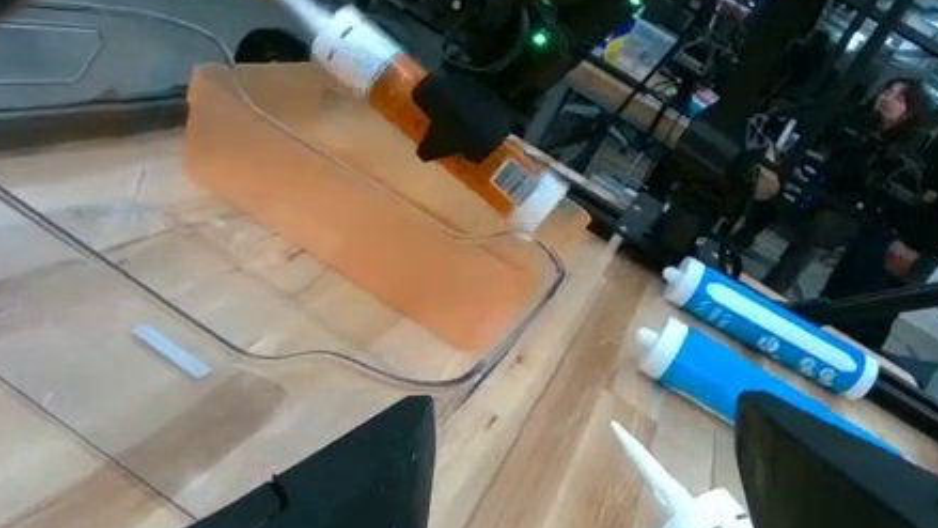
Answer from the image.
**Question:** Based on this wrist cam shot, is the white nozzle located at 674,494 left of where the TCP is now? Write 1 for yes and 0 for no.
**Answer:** 0

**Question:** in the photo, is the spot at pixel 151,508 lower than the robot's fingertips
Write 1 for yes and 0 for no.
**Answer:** 1

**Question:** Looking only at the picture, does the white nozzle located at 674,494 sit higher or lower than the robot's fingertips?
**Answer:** lower

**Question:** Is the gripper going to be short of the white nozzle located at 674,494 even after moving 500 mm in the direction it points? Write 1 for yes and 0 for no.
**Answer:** 0

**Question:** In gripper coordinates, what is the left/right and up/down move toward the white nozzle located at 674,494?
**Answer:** right by 64 mm, down by 156 mm

